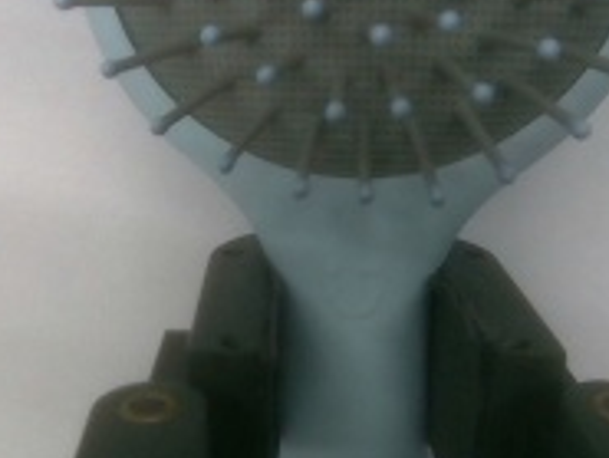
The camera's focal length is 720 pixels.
distance from camera to the spot at pixel (492, 278)? (in millimeters) Just the number.
90
distance from camera to the spot at pixel (574, 357)? (in millimeters) Just the number.
134
distance from camera to the spot at pixel (597, 37)? (in millimeters) Just the number.
78
